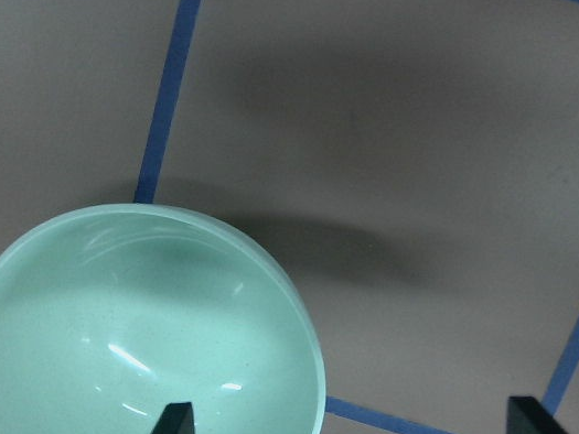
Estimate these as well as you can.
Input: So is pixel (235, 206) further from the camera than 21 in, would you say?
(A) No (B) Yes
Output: (A) No
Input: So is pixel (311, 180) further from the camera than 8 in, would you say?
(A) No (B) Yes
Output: (B) Yes
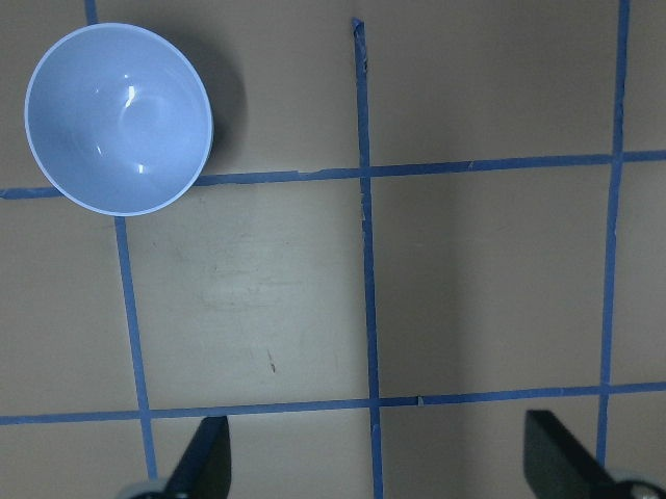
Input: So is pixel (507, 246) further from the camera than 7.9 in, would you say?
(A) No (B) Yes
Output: (B) Yes
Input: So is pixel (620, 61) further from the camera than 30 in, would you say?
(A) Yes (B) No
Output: (B) No
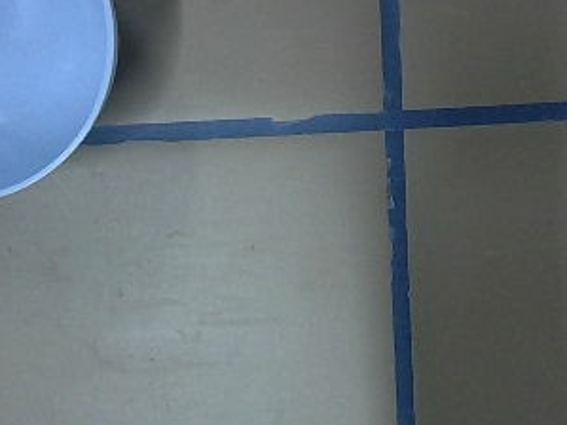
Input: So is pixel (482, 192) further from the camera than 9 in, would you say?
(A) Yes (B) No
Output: (A) Yes
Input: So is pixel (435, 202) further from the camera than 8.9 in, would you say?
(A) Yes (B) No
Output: (A) Yes
